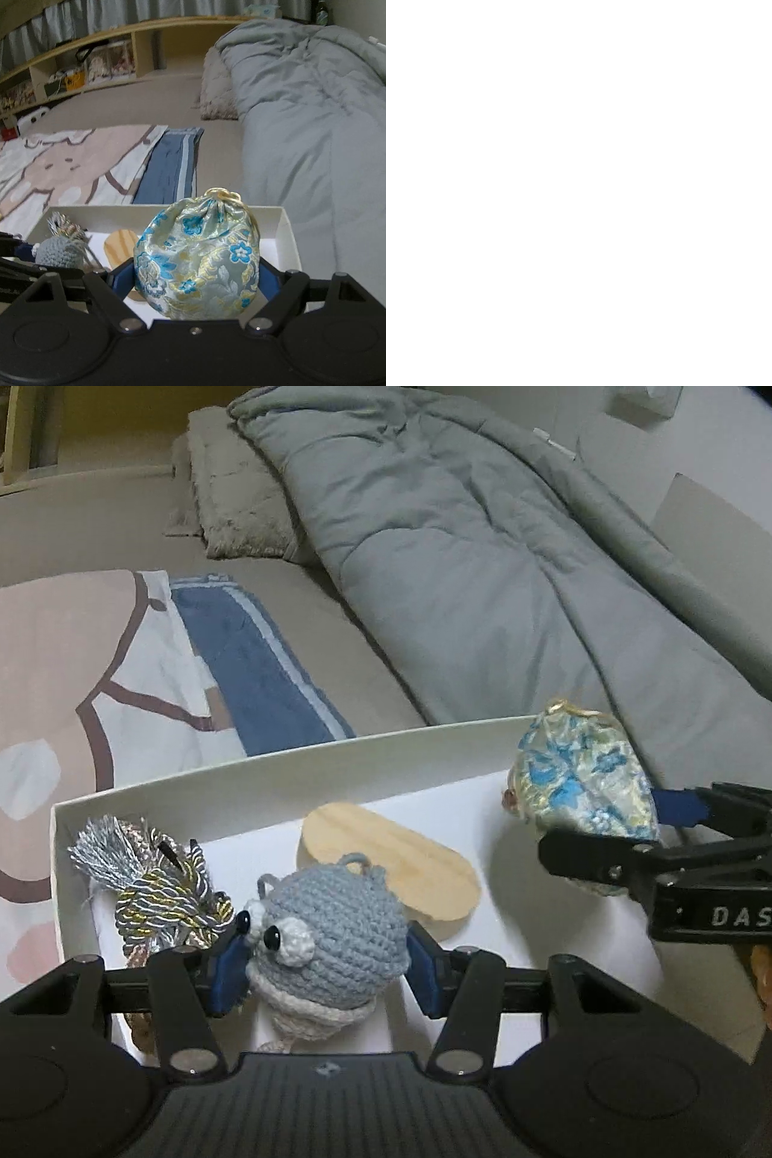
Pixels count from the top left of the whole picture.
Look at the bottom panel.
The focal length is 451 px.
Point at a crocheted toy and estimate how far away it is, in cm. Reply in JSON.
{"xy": [328, 940], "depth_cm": 11.9}
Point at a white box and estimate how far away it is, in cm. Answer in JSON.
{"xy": [268, 772], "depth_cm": 20.4}
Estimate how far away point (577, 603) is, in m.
0.310
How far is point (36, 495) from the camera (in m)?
0.515
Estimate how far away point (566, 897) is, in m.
0.247
